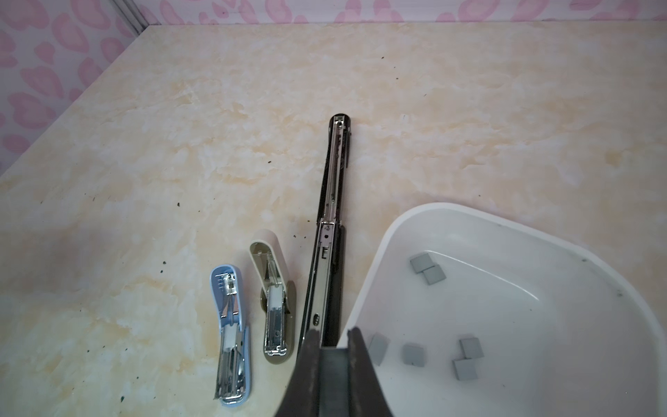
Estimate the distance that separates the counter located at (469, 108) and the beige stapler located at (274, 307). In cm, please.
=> 32.5 cm
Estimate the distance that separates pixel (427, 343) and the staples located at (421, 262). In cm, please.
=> 6.5 cm
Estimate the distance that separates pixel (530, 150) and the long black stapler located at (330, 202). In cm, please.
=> 23.7 cm
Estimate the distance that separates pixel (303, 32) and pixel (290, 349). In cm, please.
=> 49.7 cm
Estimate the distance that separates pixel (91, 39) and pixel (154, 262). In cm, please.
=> 60.9 cm
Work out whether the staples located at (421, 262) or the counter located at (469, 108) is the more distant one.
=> The counter
